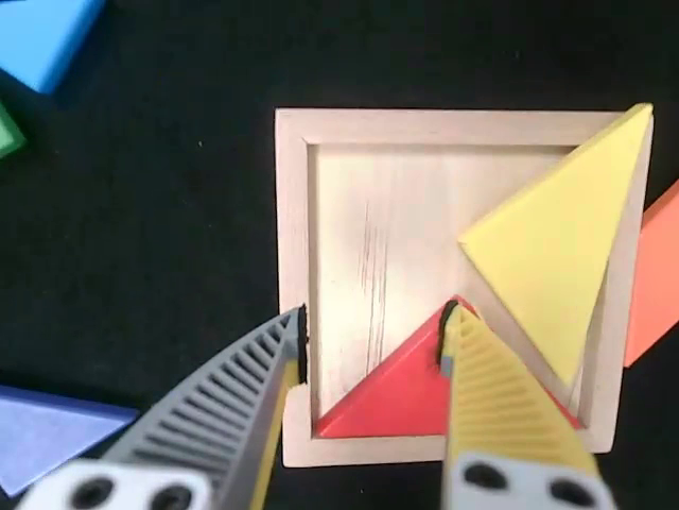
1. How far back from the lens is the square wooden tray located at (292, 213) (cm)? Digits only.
15.0
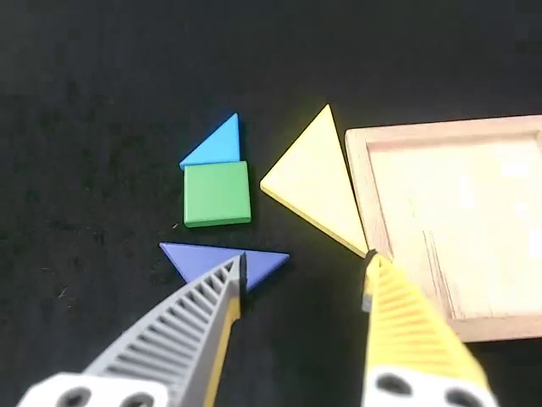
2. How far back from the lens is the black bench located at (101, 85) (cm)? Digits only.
25.9
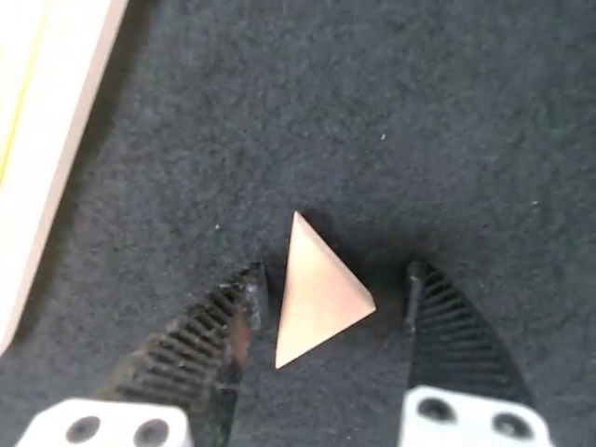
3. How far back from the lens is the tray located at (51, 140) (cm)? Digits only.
9.5
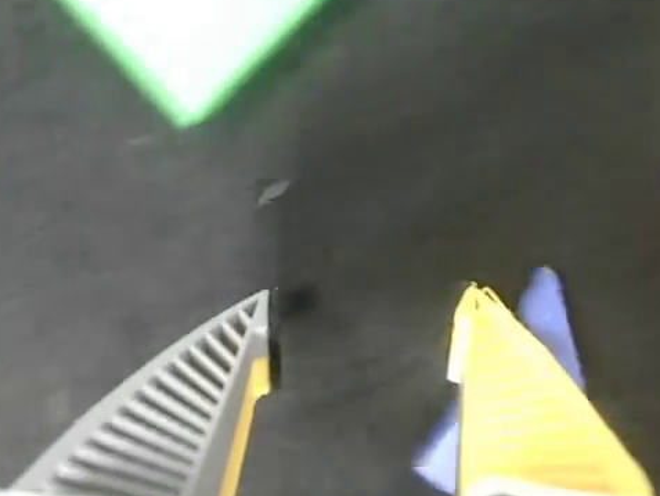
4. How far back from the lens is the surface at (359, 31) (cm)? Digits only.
11.4
